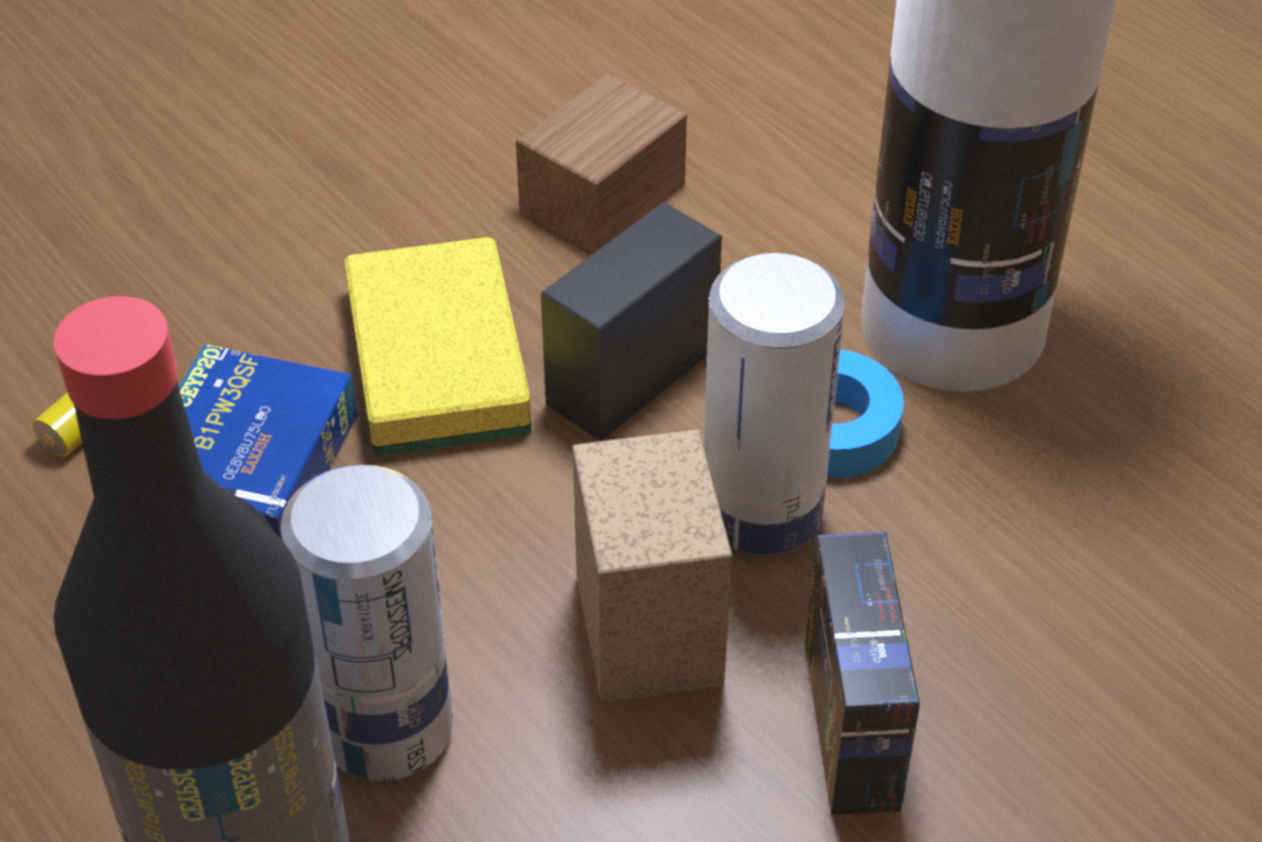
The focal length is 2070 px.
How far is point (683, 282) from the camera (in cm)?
92.1
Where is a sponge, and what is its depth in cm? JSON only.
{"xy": [437, 347], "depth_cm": 94.3}
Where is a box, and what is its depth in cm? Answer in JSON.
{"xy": [629, 319], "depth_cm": 90.1}
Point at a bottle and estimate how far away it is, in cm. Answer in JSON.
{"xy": [182, 615], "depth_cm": 60.4}
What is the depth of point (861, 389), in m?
0.940
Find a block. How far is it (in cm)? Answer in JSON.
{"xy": [601, 162], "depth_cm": 99.8}
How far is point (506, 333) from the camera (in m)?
0.949
